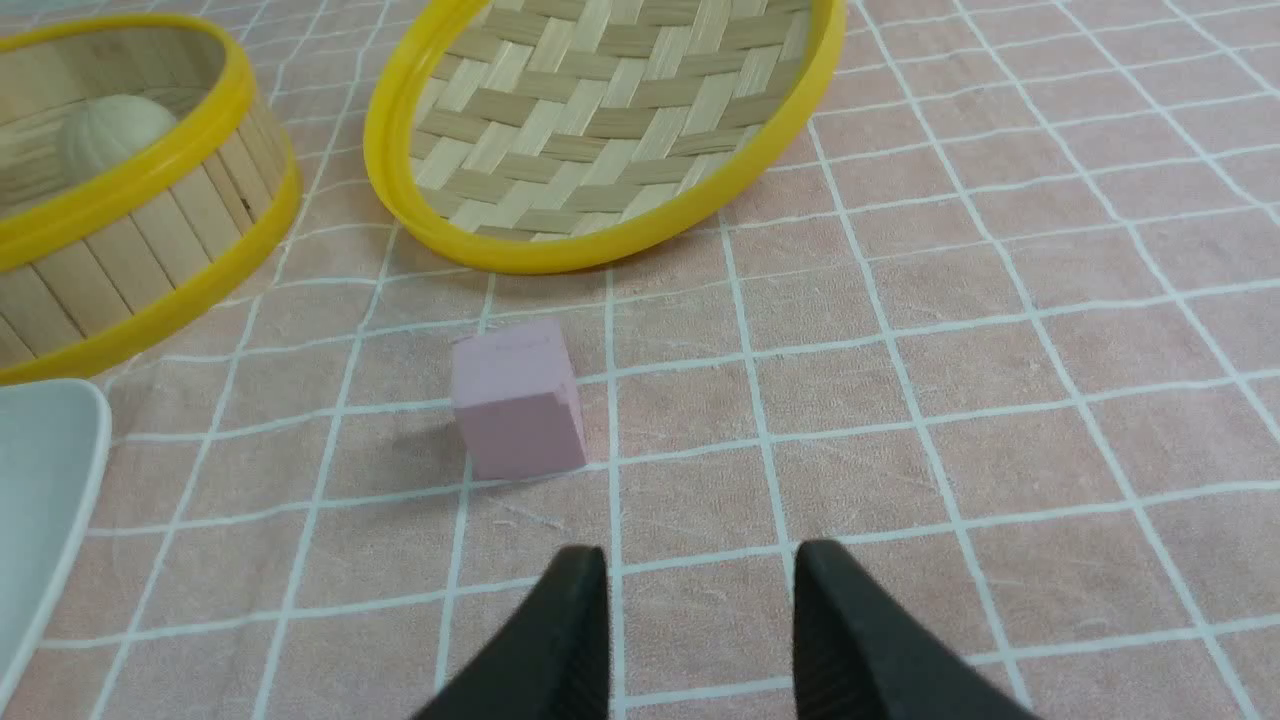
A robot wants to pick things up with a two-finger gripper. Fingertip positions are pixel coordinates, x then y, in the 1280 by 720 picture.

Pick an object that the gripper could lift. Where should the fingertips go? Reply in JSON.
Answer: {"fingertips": [[441, 438], [614, 404]]}

